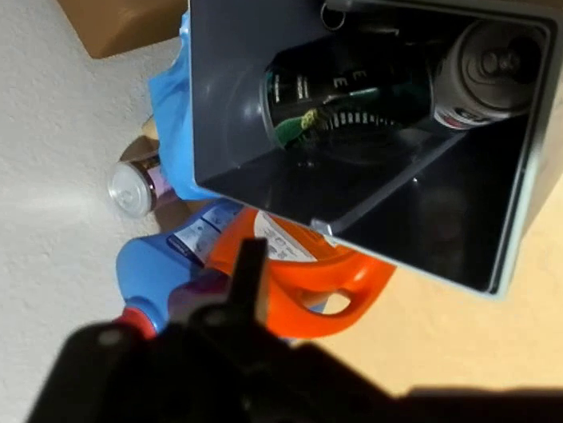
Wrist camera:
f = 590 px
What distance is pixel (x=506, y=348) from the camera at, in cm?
71.2
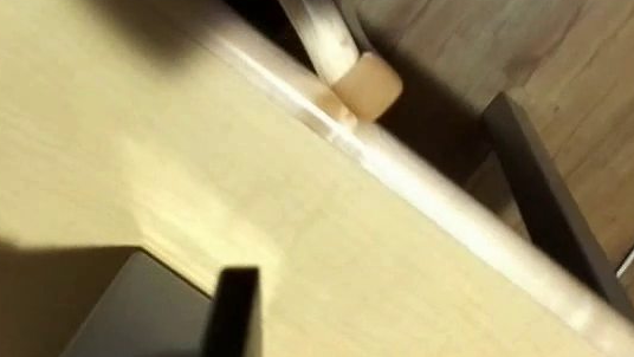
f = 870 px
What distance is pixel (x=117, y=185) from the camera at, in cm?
61.5
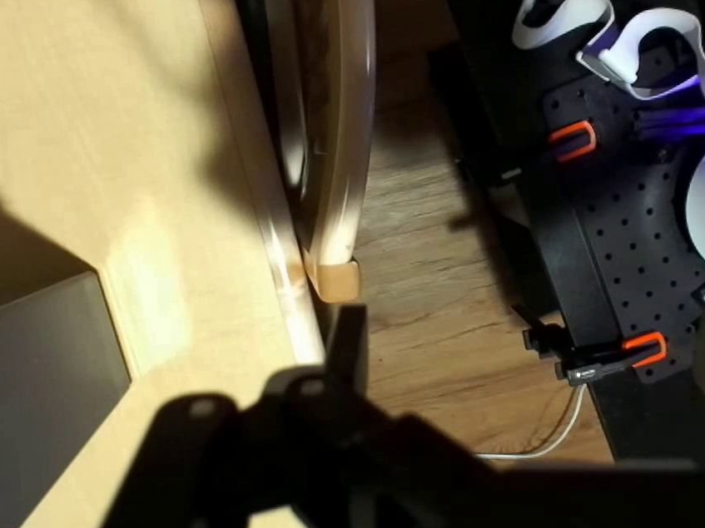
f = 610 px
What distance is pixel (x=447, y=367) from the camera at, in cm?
148.4
